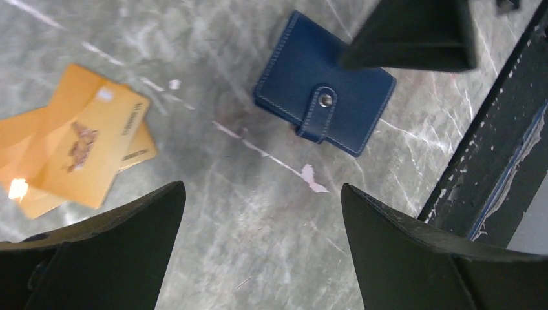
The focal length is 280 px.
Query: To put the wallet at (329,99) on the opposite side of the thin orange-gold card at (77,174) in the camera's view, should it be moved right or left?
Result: Left.
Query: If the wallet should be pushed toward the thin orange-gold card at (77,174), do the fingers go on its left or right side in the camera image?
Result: Right.
